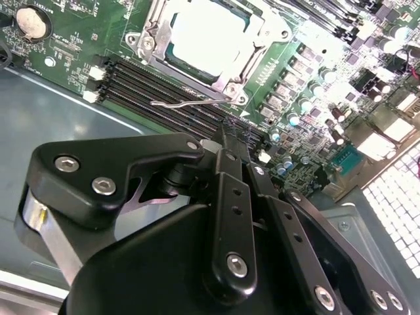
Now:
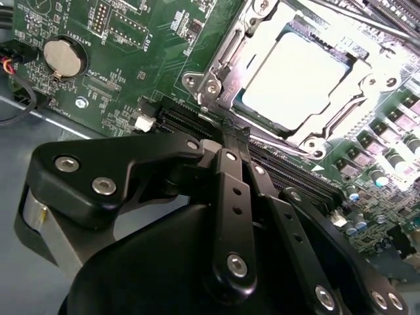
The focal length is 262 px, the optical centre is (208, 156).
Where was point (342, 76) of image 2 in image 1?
[244, 28]
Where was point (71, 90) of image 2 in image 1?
[41, 52]
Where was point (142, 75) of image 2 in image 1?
[95, 36]
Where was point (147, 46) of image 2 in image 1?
[96, 12]
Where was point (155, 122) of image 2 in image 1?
[106, 73]
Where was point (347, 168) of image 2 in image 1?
[265, 110]
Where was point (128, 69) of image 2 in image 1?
[84, 32]
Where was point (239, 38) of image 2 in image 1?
[161, 1]
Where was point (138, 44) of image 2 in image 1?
[89, 11]
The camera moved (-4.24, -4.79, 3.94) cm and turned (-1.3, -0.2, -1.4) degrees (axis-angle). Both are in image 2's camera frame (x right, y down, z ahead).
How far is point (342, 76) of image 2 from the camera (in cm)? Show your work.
In image 1: (244, 28)
Lens distortion: small
Without the rotation = (244, 28) rotated by (1.3, 0.2, 1.4) degrees = (249, 21)
Disparity in x = 249 - 342 = -93 px
Pixels from centre = 249 - 208 = 41 px
Depth = (focal length × move right - pixels from centre × move ahead) / disparity = (262 × (-4.24) - 41 × 3.94) / (-93) = (-1110.88 - 161.54) / (-93) = -1272.42 / (-93) = 13.7 cm
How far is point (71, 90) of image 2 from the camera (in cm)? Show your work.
In image 1: (41, 52)
Lens distortion: small
Without the rotation = (41, 52) rotated by (1.3, 0.2, 1.4) degrees = (43, 41)
Disparity in y = 41 - 90 = -49 px
Pixels from centre = 41 - 156 = -115 px
Depth = (focal length × move down - pixels from centre × move ahead) / disparity = (262 × (-4.79) - (-115) × 3.94) / (-49) = (-1254.98 - (-453.1)) / (-49) = -801.88 / (-49) = 16.4 cm
